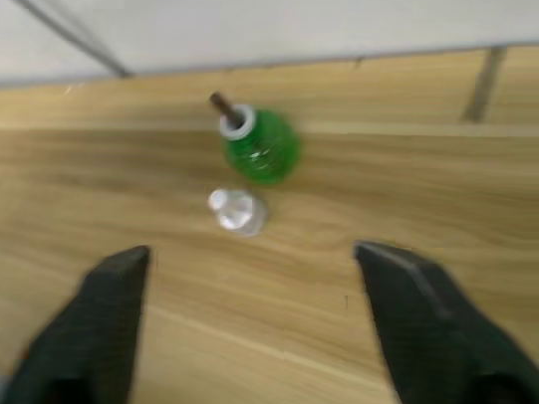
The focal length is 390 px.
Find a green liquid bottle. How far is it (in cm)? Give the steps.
Pixel: (263, 146)
Edges: (233, 166), (281, 118)
Size in pixels = sqrt((281 - 233)^2 + (166 - 118)^2) = 68 px
True size: about 4.1 cm
Distance = focal length * true size / size in pixels = 390 * 4.1 / 68 = 23.5 cm
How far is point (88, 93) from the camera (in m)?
0.40
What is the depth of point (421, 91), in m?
0.23
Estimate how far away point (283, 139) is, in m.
0.23
